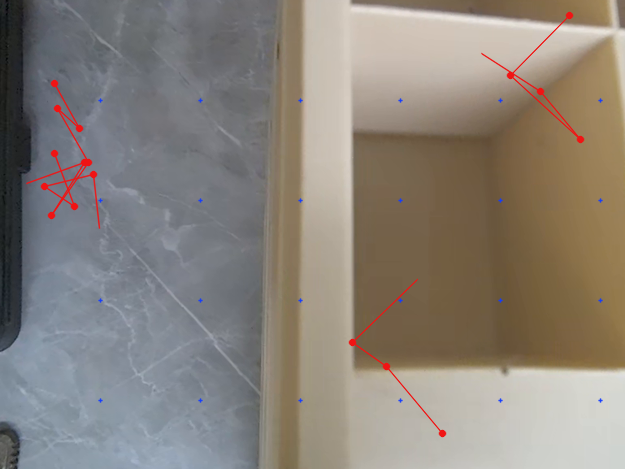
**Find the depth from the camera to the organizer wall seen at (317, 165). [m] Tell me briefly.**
Estimated at 0.084 meters.

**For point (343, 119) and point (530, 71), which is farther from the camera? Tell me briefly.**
Point (530, 71) is the more distant one.

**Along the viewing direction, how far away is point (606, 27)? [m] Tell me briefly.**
It's about 0.119 meters away.

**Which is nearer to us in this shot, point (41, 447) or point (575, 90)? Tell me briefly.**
Closer: point (575, 90)

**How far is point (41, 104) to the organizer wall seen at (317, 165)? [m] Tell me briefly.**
roughly 0.340 meters

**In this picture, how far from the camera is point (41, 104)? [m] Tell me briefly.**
Looks like 0.364 meters.

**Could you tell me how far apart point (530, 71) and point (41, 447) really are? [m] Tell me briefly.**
0.331 meters or so.

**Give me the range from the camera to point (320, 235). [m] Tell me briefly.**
It's roughly 0.082 meters from the lens.

